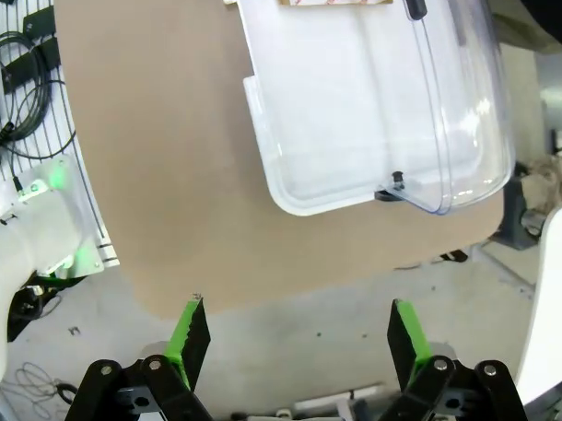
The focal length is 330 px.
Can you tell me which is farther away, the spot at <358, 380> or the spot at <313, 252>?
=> The spot at <358, 380>.
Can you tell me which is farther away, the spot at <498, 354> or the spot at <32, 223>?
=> The spot at <498, 354>.
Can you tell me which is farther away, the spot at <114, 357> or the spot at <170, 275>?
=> The spot at <114, 357>.
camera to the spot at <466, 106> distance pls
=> 16.1 inches.
